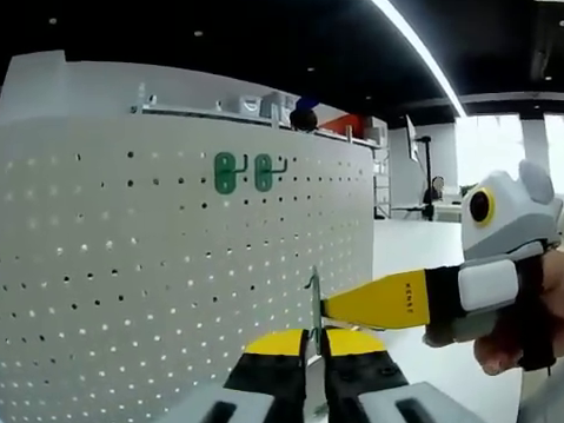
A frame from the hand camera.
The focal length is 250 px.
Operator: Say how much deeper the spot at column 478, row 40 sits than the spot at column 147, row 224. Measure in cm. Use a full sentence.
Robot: How much farther the spot at column 478, row 40 is than the spot at column 147, row 224 from the camera: 174.3 centimeters.
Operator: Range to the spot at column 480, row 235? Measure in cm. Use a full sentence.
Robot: The camera sees the spot at column 480, row 235 at a depth of 13.7 centimeters.
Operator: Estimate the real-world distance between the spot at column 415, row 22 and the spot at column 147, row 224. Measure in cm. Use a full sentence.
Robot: The vector from the spot at column 415, row 22 to the spot at column 147, row 224 has a length of 338.1 centimeters.
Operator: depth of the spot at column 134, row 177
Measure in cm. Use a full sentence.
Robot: The depth of the spot at column 134, row 177 is 19.9 centimeters.
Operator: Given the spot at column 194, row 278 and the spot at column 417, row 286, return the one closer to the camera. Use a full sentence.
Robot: Looking at the spot at column 194, row 278 and the spot at column 417, row 286, what sits nearer the lens is the spot at column 417, row 286.
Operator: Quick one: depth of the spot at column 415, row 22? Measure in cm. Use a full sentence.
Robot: The spot at column 415, row 22 sits 204.1 centimeters from the camera.
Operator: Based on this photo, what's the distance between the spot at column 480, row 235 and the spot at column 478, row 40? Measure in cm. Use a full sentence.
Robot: The distance from the spot at column 480, row 235 to the spot at column 478, row 40 is 384.9 centimeters.
